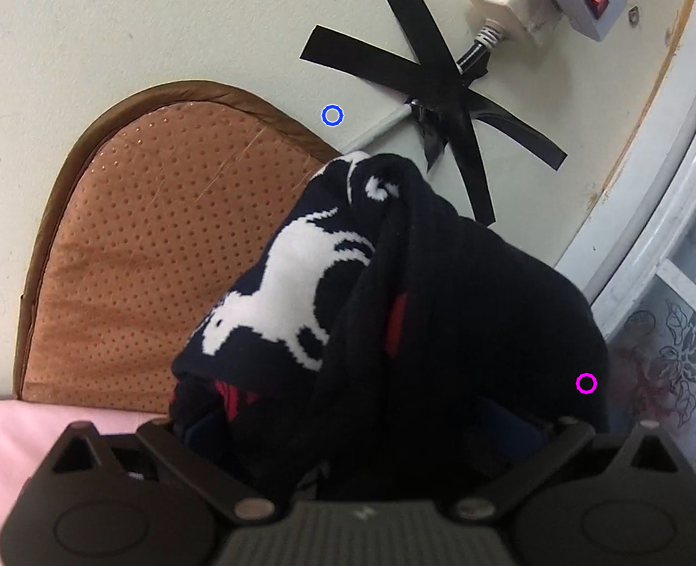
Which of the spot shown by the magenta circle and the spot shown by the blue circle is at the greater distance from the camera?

the spot shown by the blue circle

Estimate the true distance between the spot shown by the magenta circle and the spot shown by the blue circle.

17.0 cm

